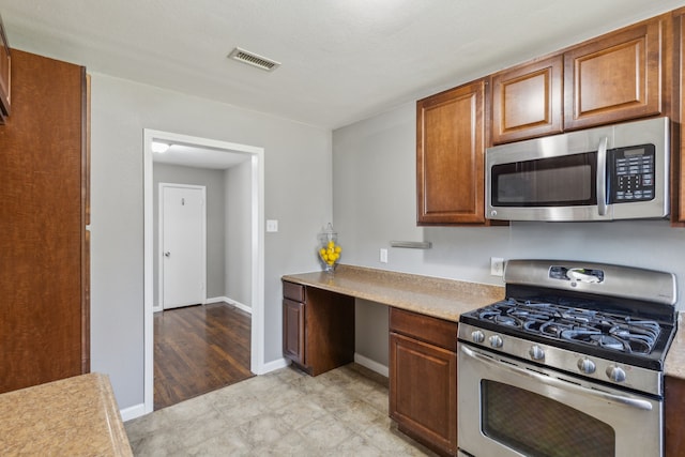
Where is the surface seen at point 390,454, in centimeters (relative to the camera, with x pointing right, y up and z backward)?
(28, -132, -202)

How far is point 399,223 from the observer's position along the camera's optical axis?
9.66 ft

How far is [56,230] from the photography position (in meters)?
1.43

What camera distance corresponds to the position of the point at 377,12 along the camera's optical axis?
1643 millimetres

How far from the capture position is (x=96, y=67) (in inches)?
86.7

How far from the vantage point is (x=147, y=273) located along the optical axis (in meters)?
2.49

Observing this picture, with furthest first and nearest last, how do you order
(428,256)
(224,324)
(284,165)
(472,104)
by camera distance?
(224,324) → (284,165) → (428,256) → (472,104)

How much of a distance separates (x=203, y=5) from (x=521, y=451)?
2.47 m

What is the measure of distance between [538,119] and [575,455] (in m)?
1.51

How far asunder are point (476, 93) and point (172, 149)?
149 inches

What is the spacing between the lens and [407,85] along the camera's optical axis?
2.49 m

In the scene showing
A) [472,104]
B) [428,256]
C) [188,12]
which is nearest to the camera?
[188,12]

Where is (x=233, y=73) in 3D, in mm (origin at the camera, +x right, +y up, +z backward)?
(-721, 1029, -2295)

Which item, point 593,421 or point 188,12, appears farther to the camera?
point 188,12

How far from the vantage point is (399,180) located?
9.61ft

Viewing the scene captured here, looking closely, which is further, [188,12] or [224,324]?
[224,324]

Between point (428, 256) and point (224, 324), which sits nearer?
point (428, 256)

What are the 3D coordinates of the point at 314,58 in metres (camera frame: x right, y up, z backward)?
(-0.17, 1.03, -2.10)

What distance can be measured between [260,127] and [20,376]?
7.72 feet

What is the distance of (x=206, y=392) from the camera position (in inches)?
108

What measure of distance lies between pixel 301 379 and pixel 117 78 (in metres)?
2.68

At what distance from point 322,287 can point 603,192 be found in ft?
6.07

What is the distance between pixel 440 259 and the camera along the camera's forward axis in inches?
103
